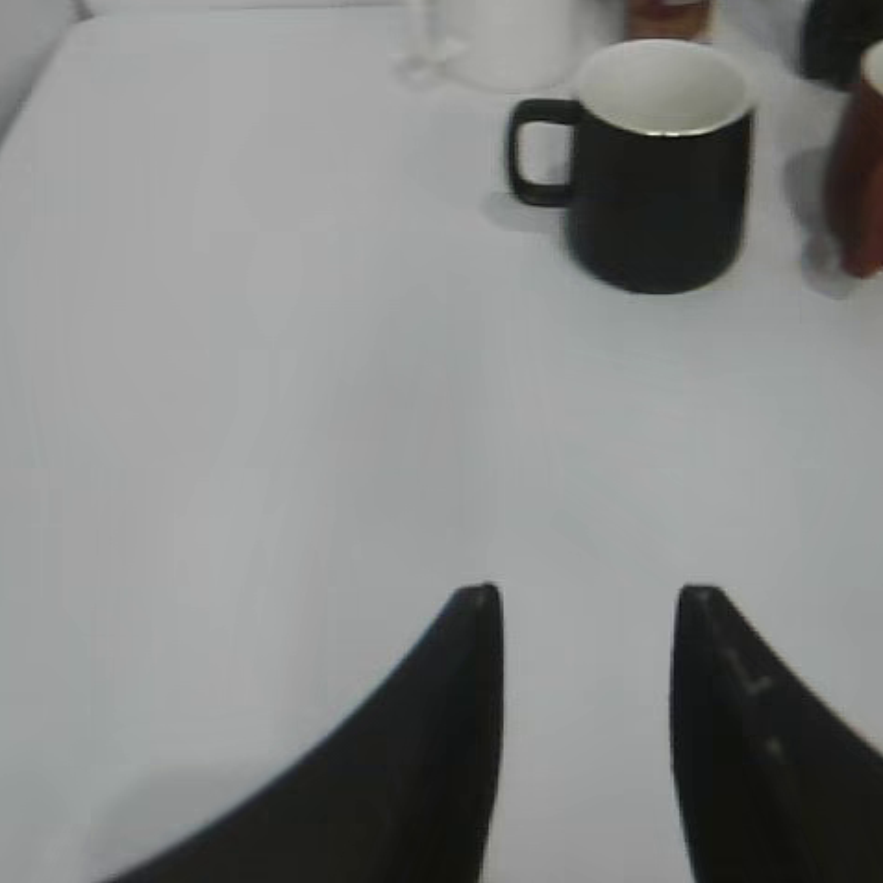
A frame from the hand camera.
the black cup distance along gripper axis - 297 mm
the black cup lateral side - Right
gripper-frame up/down to the black cup - Up: 31 mm
